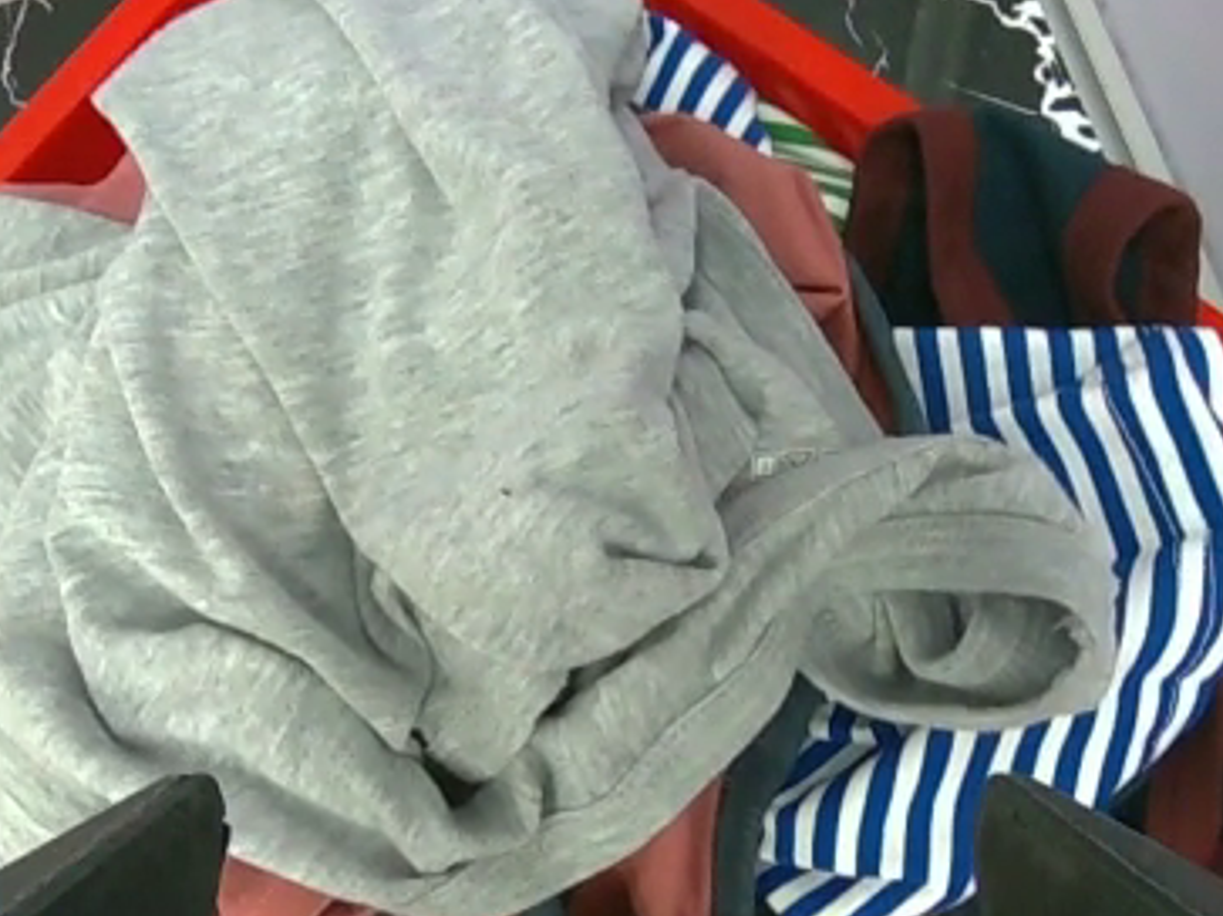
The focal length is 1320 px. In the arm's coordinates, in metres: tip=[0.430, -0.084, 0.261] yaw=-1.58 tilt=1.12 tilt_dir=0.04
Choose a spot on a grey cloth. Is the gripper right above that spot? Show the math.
Grey cloth: pixel (419, 486)
Going straight down, the gripper lands at: (677, 885)
Error right in the image ≈ -0.042 m
Error up in the image ≈ 0.069 m
Image right, in the arm's axes = (cos(yaw), sin(yaw)) = (cos(-1.58), sin(-1.58)) = (-0.009, -1.000)
Image up, in the arm's axes = (-sin(yaw), cos(yaw)) = (1.000, -0.009)
Move = error right × image right + error up × image up = -0.042 × (-0.009, -1.000) + 0.069 × (1.000, -0.009) = (0.069, 0.041) m
Goal = tip + move = (0.430, -0.084) + (0.069, 0.041) = (0.499, -0.043) m
Distance to move = √(0.069² + 0.041²) = 0.080 m
Lined up (within 0.02 m)? 0.080 ≥ 0.02, so no
